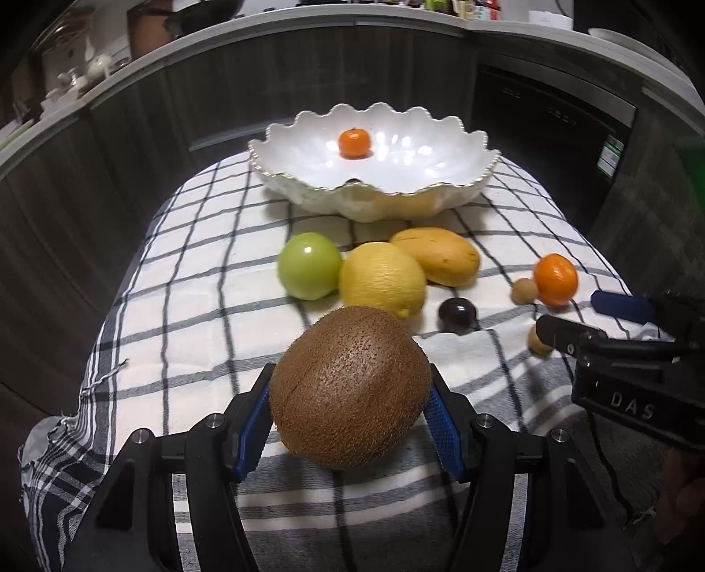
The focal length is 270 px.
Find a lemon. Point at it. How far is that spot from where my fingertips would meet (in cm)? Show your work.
Where the fingertips would meet: pixel (349, 369), depth ≈ 13.1 cm
Lemon: pixel (382, 278), depth ≈ 15.2 cm
Forward = object depth - fingertip depth = 15.2 - 13.1 = 2.1 cm
Right of the fingertips ≈ 1.9 cm
Down from the fingertips ≈ -4.6 cm
Straight-line distance = √(forward² + right² + down²) = √(2.1² + 1.9² + (-4.6)²) = 5.4 cm
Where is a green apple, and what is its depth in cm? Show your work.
Location: (309, 265)
Opposite edges: (302, 300), (317, 232)
Size in the image = √((317 - 302)² + (300 - 232)²) = 70 px
True size ≈ 4.9 cm
Depth = focal length · true size / size in the image = 270 · 4.9 / 70 = 18.9 cm
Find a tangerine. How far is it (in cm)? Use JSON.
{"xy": [354, 142], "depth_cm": 32.8}
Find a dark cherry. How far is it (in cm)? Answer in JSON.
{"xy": [457, 315], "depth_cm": 16.5}
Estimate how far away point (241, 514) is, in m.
0.108
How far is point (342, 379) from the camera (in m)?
0.079
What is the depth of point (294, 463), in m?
0.130
